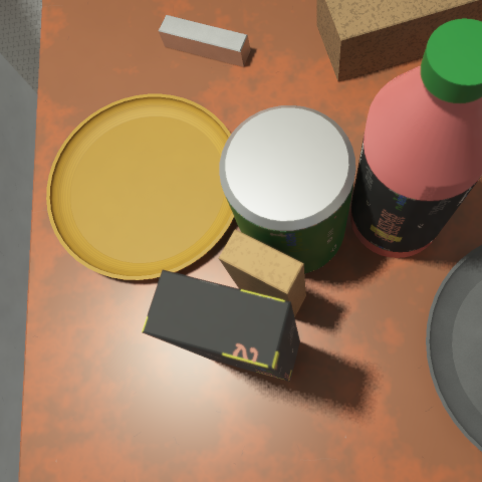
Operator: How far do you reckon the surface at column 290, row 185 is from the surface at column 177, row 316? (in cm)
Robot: 9.8 cm
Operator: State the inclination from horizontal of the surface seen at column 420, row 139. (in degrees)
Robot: 63°
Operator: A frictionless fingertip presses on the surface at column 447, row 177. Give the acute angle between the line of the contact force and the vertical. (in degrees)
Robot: 63°
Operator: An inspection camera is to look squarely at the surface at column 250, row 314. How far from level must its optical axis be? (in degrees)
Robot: 90°
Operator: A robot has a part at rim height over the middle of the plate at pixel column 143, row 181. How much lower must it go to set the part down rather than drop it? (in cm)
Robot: 0.9 cm
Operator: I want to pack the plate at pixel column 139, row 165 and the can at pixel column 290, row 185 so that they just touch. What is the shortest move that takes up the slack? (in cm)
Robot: 0.5 cm
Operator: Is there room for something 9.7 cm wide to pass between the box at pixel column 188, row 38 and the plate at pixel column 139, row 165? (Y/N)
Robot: N
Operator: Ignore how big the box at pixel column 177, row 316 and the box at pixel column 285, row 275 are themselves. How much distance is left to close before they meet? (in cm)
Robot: 1.3 cm
